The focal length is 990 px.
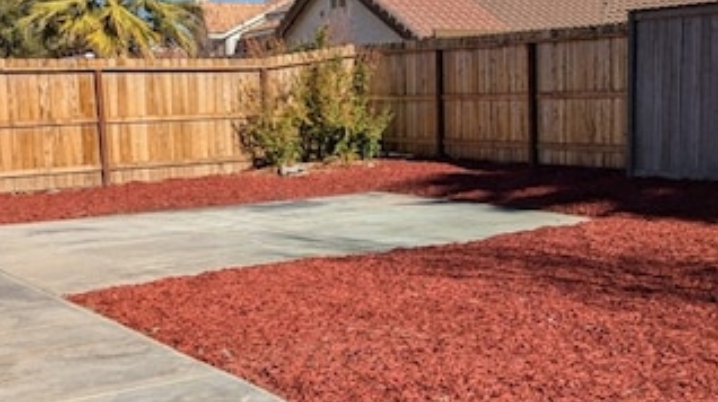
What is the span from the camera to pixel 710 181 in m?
11.9

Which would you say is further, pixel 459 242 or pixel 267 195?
pixel 267 195

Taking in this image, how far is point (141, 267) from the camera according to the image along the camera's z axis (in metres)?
8.68

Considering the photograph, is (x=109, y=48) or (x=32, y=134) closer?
(x=32, y=134)

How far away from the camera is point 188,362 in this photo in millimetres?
5442

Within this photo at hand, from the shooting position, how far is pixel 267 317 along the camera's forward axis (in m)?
6.43

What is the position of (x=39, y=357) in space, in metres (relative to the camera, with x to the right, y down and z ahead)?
(-1.78, 0.88, 5.65)

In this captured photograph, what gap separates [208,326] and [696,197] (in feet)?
22.3

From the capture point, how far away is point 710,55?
39.1ft

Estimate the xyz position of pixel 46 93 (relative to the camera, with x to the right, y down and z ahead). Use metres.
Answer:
(-4.86, -1.66, 16.01)

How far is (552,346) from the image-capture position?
17.6ft

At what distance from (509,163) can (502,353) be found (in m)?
11.1

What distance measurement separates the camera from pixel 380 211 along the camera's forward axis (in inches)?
486

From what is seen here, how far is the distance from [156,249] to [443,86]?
8829 millimetres

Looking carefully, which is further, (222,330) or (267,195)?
(267,195)

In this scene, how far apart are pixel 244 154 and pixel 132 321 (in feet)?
37.7

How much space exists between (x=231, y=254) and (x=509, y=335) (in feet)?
13.6

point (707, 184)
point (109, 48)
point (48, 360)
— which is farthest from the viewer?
point (109, 48)

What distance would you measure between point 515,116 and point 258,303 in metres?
9.87

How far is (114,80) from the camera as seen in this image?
16.5 meters

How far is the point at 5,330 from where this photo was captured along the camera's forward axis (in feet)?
20.9

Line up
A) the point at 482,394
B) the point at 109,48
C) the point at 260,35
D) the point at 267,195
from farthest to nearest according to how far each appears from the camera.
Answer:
the point at 260,35
the point at 109,48
the point at 267,195
the point at 482,394

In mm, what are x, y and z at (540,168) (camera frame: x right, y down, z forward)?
(2826, -510, 15184)
